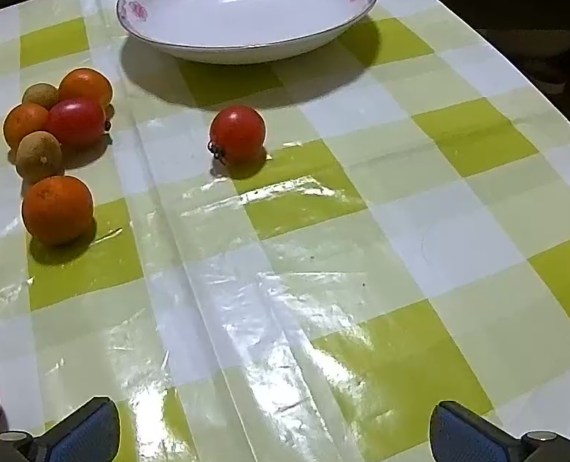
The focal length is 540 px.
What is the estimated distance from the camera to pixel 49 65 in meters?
0.362

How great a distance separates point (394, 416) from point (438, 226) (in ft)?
0.328

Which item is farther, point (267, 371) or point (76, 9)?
point (76, 9)

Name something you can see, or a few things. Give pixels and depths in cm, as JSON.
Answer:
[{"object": "white flowered bowl", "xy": [246, 6], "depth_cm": 39.2}, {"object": "lone tomato", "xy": [238, 134], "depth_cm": 27.2}]

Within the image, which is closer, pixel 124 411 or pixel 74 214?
pixel 124 411

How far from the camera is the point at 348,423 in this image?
0.189 m

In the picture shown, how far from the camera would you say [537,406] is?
18.7cm

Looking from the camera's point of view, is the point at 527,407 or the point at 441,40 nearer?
the point at 527,407

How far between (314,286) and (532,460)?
0.515ft

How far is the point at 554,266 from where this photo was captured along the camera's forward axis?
0.232m

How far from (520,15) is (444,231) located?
0.489 metres

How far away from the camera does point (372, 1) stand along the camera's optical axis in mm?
335

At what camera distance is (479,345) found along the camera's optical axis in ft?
0.684

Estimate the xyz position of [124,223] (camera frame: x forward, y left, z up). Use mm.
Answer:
(259, 79, 4)

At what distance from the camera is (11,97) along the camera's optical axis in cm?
33.7

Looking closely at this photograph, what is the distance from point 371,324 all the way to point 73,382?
0.409 feet

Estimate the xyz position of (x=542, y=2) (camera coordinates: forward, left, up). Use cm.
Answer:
(58.6, -32.4, 29.6)

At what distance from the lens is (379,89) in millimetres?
325
